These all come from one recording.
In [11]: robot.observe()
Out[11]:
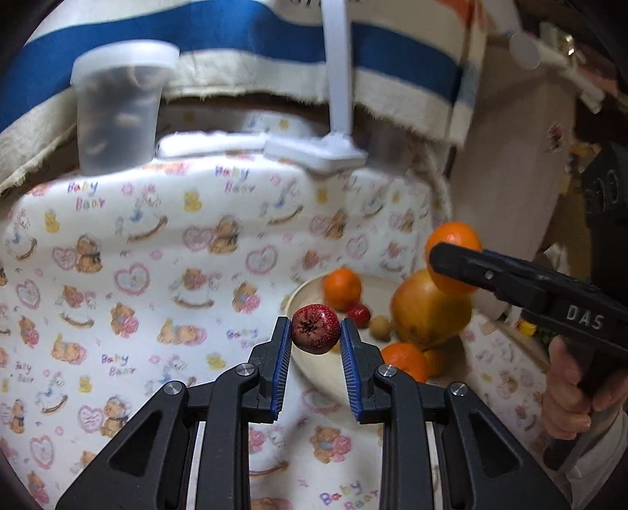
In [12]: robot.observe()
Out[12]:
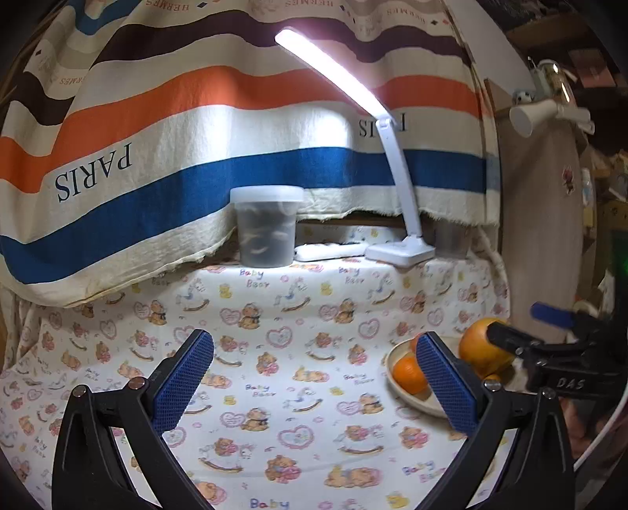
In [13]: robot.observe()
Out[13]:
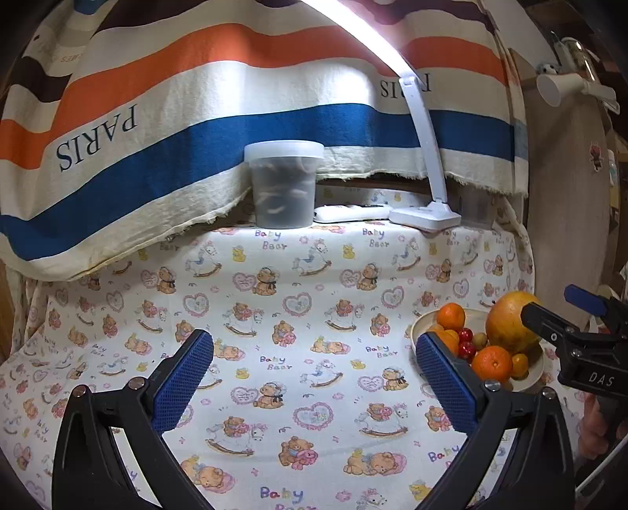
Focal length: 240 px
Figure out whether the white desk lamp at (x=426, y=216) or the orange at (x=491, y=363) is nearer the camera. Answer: orange
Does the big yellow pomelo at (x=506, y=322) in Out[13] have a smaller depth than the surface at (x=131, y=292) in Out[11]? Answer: No
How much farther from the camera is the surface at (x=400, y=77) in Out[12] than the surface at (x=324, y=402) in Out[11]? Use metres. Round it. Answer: 0.13
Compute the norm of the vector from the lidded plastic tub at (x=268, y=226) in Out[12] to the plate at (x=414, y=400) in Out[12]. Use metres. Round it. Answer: 0.27
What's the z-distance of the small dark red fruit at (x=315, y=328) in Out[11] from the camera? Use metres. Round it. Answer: 0.11
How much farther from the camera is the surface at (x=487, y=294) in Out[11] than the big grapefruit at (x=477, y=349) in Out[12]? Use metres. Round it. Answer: 0.10
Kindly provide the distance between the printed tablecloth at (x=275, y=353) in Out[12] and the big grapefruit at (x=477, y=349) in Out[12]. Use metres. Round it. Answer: 0.27
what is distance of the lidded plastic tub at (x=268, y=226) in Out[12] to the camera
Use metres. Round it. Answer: 0.30
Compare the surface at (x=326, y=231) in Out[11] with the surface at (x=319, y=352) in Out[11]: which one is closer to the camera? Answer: surface at (x=319, y=352) in Out[11]
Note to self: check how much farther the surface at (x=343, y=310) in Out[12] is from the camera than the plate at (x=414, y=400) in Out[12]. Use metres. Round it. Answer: 0.12
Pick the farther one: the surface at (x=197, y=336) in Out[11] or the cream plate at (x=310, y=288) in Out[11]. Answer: cream plate at (x=310, y=288) in Out[11]
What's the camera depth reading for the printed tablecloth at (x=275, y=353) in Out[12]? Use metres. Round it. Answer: 0.31
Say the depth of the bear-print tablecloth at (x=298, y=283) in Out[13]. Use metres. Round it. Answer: 0.29
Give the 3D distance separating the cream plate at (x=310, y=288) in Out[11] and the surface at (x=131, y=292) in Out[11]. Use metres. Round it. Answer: 0.19
